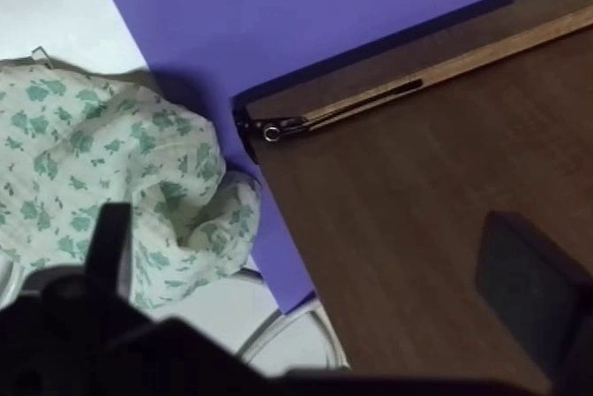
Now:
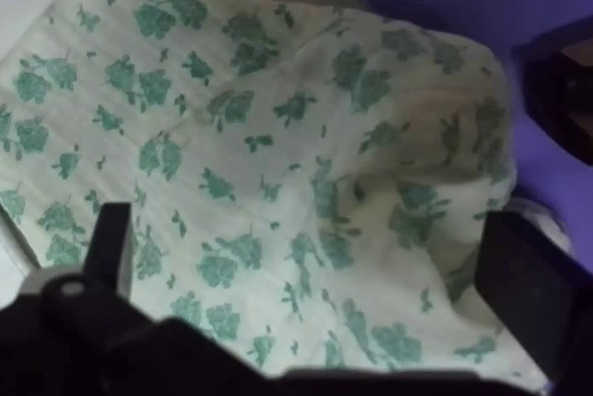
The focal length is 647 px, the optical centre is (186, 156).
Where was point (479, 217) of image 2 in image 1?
[202, 194]
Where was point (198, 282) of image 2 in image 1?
[71, 230]
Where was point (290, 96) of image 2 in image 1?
[112, 140]
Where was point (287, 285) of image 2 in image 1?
hidden
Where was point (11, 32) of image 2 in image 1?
out of view
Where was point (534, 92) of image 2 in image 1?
[236, 123]
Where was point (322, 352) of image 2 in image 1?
[134, 259]
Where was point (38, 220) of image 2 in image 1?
out of view
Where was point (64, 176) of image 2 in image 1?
out of view
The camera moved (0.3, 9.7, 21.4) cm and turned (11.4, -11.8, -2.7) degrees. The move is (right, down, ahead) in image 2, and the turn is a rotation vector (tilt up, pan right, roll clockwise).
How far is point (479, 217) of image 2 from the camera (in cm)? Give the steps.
In image 1: (202, 194)
Lens distortion: small
With the camera's turn undone = (202, 194) rotated by (-11.4, 11.8, 2.7) degrees = (336, 334)
Disparity in x = 336 - 479 = -143 px
Pixels from centre = 336 - 186 = 150 px
Depth = (focal length × move right - pixels from centre × move ahead) / disparity = (647 × 0.3 - 150 × 21.4) / (-143) = (194.1 - 3210) / (-143) = -3015.9 / (-143) = 21.1 cm
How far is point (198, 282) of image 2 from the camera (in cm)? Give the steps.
In image 1: (71, 230)
Lens distortion: small
With the camera's turn undone = (71, 230) rotated by (-11.4, 11.8, 2.7) degrees = (197, 361)
Disparity in y = 361 - 282 = 79 px
Pixels from centre = 361 - 156 = 205 px
Depth = (focal length × move down - pixels from centre × move ahead) / disparity = (647 × 9.7 - 205 × 21.4) / 79 = (6275.9 - 4387) / 79 = 1888.9 / 79 = 23.9 cm
